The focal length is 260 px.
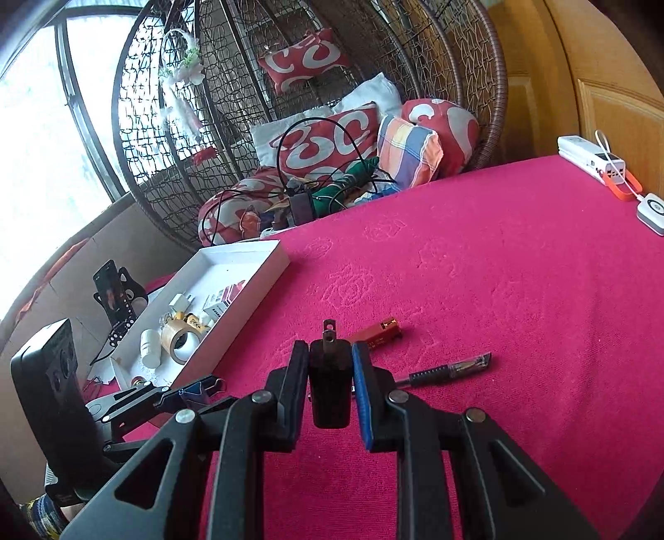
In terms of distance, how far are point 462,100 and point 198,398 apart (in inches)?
29.15

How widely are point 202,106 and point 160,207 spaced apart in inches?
18.08

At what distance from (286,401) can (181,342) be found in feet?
1.027

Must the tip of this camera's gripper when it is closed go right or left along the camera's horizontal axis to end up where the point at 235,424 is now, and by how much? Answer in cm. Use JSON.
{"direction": "left", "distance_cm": 2.8}

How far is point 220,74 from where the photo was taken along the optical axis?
2.160ft

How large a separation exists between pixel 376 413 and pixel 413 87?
2.969ft

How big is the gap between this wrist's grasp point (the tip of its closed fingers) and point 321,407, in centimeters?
3.0

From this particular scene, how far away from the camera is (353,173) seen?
621mm

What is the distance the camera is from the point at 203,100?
0.679m

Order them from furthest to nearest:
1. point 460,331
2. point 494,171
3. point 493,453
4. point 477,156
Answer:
point 477,156 > point 494,171 > point 460,331 > point 493,453

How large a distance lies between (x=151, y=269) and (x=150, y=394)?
2.266 ft

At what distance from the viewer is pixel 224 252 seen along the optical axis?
456 millimetres

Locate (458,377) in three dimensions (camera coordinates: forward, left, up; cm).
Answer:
(15.9, -9.3, -7.0)

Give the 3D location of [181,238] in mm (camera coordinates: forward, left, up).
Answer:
(553, 366, 105)

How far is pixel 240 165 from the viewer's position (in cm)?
82.9

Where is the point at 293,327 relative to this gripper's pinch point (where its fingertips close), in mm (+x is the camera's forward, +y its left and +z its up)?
(145, 41, -14)

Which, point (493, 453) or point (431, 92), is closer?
point (493, 453)

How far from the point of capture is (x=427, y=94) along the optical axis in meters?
0.592

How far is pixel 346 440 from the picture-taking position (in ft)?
0.523

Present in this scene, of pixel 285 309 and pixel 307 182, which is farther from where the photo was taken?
pixel 307 182

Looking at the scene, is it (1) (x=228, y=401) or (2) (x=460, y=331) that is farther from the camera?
(2) (x=460, y=331)

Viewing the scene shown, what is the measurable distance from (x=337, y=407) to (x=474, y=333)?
13.0 centimetres

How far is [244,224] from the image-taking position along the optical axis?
0.543 metres

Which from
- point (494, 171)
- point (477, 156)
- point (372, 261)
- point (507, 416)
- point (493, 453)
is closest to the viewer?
point (493, 453)

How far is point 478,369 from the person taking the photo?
0.152m

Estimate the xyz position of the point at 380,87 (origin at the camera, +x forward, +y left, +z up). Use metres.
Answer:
(0.673, -0.174, 0.659)

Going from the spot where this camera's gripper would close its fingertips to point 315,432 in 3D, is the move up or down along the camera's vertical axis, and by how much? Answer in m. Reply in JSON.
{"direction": "down", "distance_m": 0.080}
